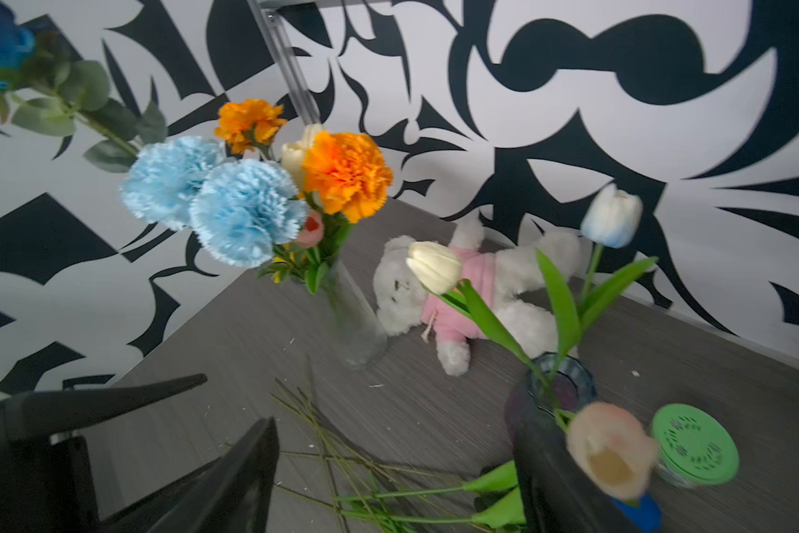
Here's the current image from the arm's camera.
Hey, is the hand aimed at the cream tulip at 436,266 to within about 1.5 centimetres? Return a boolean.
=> False
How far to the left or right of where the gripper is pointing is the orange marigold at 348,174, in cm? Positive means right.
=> -4.9
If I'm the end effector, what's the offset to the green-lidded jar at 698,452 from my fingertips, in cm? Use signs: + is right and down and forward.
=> (28.9, 21.7, 13.8)
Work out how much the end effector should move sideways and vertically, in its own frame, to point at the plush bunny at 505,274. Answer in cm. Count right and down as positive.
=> (13.4, 13.7)
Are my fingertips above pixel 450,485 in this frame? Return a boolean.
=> True
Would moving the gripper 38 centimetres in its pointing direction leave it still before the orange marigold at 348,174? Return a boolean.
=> False
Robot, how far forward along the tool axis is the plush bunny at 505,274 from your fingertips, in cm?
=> 32.9
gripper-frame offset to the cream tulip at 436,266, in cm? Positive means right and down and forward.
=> (1.8, 2.5, 14.4)
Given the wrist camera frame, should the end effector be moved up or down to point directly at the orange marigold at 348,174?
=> up
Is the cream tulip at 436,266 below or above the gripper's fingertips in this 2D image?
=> Above
